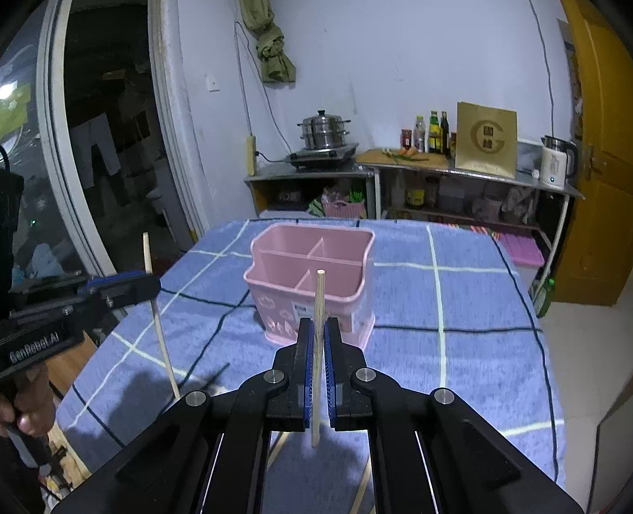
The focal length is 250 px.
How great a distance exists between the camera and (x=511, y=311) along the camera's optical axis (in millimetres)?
304

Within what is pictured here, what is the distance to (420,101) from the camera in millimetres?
1198

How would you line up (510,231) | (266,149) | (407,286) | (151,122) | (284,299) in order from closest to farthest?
(284,299) → (407,286) → (510,231) → (266,149) → (151,122)

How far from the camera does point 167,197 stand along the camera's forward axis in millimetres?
1751

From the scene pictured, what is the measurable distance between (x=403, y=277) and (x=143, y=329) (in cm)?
50.2

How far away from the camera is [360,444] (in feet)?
0.68

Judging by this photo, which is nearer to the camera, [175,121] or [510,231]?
[175,121]

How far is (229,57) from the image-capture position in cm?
104.1

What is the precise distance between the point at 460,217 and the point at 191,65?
168.4 centimetres

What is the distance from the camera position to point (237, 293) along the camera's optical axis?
1.484ft

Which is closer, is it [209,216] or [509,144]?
[509,144]

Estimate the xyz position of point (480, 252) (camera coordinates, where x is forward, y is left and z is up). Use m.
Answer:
(0.452, -0.347, 0.012)

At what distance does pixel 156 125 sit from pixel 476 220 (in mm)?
3143

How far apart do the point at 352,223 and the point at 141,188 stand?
11.112 ft

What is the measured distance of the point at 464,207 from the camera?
51.23 inches

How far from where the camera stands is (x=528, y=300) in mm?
318

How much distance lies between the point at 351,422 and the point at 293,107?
72.36 inches

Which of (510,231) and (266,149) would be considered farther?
(266,149)

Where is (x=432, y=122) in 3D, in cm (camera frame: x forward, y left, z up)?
(120.4, -67.5, 78.6)

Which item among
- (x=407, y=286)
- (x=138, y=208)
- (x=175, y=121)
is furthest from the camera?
(x=138, y=208)

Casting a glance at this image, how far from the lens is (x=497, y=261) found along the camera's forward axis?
1.375 ft

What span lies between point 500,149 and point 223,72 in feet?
4.72

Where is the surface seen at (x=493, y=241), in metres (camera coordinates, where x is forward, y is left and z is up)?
(0.476, -0.408, 0.038)
